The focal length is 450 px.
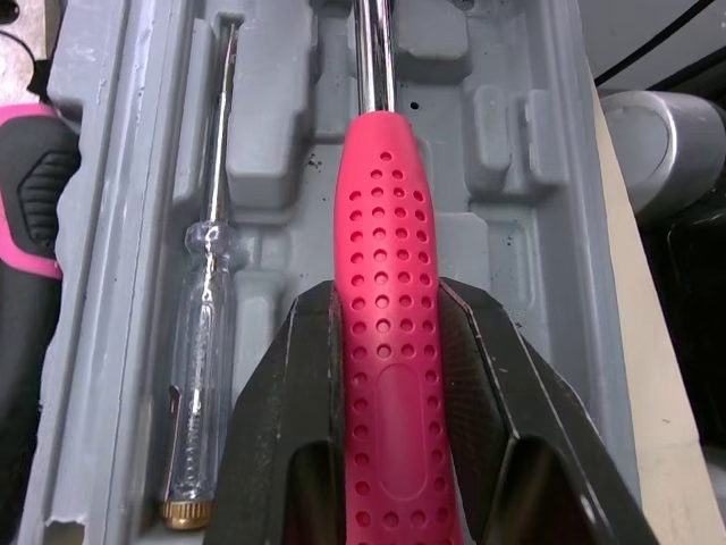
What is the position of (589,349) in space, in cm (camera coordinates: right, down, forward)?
(5.4, 1.9, 10.7)

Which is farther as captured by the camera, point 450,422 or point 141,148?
point 141,148

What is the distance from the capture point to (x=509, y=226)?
0.123 metres

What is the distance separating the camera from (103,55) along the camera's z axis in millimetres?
110

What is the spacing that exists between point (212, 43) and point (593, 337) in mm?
124

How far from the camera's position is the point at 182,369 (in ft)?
0.325

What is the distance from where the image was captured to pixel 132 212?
9.9 cm

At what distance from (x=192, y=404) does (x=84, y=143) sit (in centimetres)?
6.5

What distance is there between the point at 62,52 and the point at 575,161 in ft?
0.444

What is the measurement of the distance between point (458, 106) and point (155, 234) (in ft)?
0.297

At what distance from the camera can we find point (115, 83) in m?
0.108

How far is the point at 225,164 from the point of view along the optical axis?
11.3 cm

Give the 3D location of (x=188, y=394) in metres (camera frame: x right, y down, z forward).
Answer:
(-0.039, 0.027, 0.098)

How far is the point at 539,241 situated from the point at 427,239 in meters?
0.044

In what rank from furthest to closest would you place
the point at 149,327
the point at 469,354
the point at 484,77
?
the point at 484,77
the point at 149,327
the point at 469,354

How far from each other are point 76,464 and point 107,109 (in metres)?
0.078

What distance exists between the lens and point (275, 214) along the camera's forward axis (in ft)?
0.375

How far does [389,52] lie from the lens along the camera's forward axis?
4.71 inches

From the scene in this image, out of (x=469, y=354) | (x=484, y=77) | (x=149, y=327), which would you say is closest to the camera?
(x=469, y=354)

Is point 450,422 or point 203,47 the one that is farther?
point 203,47

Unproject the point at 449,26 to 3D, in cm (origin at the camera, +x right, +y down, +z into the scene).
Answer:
(2.5, -7.1, 12.9)

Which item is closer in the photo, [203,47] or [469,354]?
[469,354]

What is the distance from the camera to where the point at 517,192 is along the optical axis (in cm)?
12.4
